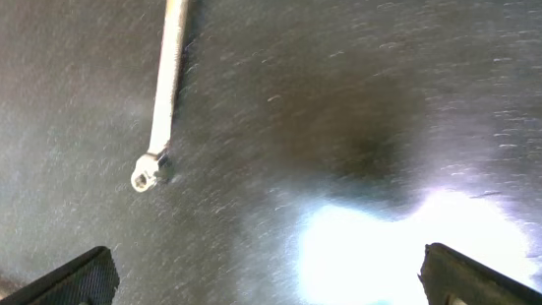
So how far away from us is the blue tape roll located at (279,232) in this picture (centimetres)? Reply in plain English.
I can't answer that: there isn't a blue tape roll in the photo.
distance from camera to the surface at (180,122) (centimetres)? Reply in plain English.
The surface at (180,122) sits 25.1cm from the camera.
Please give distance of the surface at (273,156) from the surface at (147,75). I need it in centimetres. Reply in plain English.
The segment joining the surface at (273,156) and the surface at (147,75) has a length of 12.7cm.
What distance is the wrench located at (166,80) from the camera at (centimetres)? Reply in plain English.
The wrench located at (166,80) is at a depth of 24.4cm.
